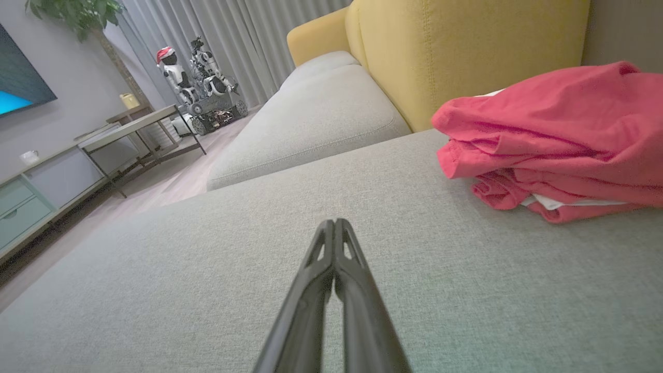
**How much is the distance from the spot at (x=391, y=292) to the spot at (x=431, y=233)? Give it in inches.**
2.5 inches.

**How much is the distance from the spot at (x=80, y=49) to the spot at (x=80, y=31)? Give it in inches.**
7.2 inches.

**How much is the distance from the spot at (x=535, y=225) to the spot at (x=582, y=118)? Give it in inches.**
3.4 inches.

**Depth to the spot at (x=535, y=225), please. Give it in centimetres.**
19.2 centimetres.

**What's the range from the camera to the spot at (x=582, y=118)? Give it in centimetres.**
18.3 centimetres.

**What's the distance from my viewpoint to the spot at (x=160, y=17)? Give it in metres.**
3.011 metres.

